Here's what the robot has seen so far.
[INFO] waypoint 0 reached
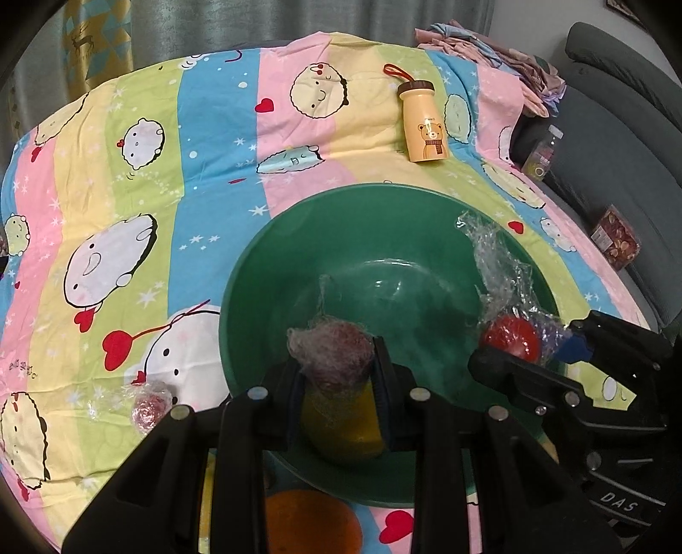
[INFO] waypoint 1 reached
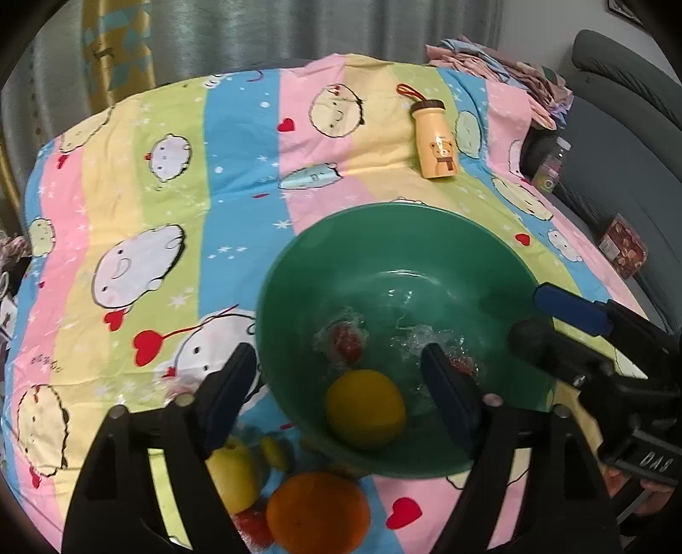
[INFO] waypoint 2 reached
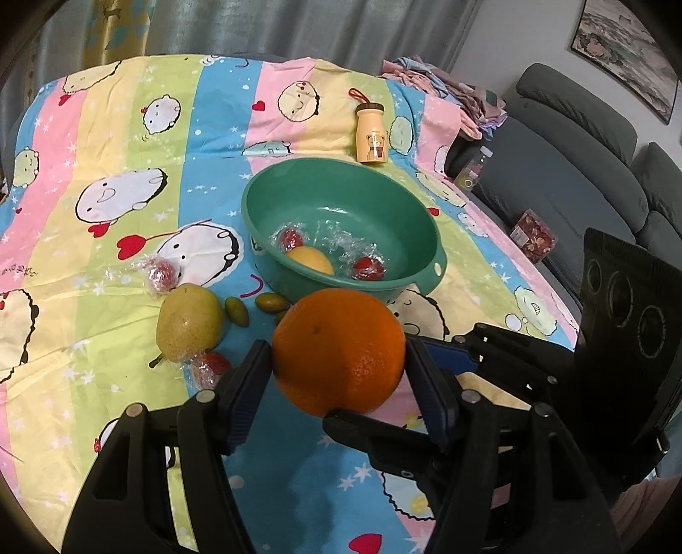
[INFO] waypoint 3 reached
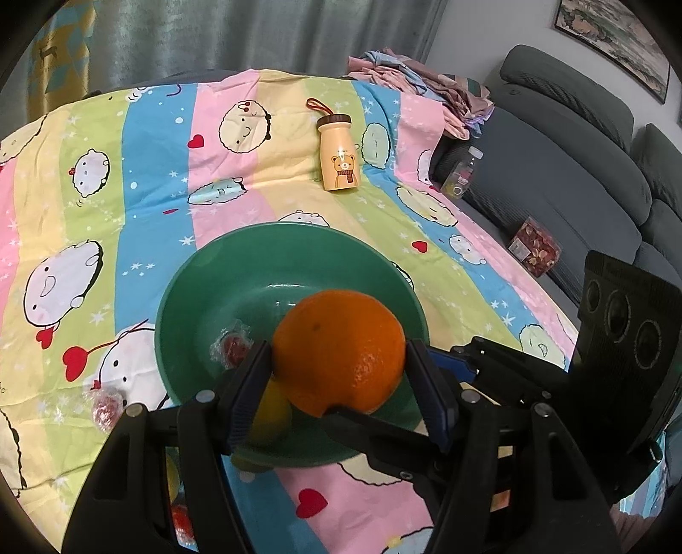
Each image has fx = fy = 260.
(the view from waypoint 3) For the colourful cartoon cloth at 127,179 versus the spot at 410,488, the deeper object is the colourful cartoon cloth at 127,179.
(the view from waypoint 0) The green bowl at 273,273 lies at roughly 0.170 m from the camera.
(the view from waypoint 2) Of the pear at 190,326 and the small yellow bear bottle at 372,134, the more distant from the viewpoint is the small yellow bear bottle.
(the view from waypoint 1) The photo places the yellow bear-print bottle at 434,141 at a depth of 0.366 m.
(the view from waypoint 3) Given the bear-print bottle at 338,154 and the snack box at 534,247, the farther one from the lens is the snack box.
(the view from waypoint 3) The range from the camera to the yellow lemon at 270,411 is 0.158 m.
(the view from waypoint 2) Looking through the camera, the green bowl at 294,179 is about 0.303 m away.
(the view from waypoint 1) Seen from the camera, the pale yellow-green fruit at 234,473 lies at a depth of 0.112 m.
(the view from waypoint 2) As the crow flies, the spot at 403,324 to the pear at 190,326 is 0.203 m.
